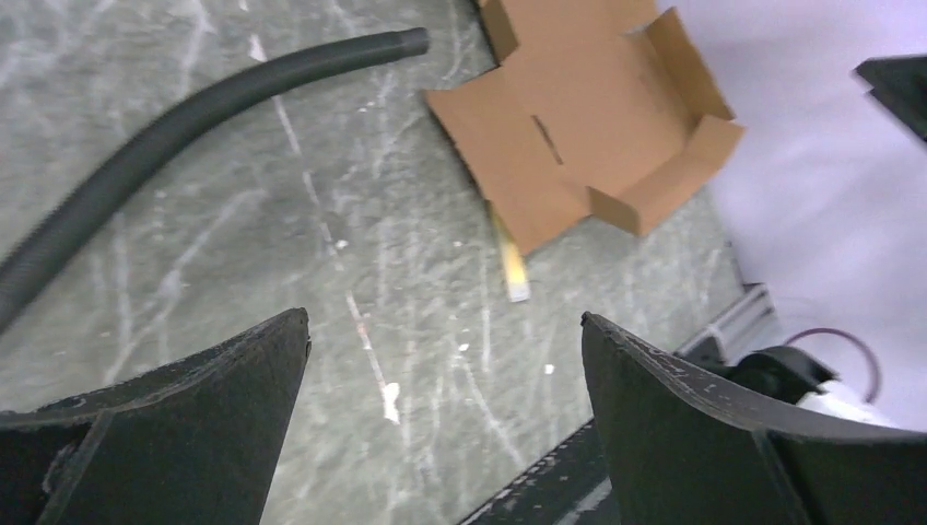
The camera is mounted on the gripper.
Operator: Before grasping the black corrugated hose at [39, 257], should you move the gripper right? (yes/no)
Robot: No.
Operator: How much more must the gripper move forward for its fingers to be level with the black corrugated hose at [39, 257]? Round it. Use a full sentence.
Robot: Along the gripper's pointing direction, the black corrugated hose at [39, 257] lies ahead of the fingertips by 9 centimetres.
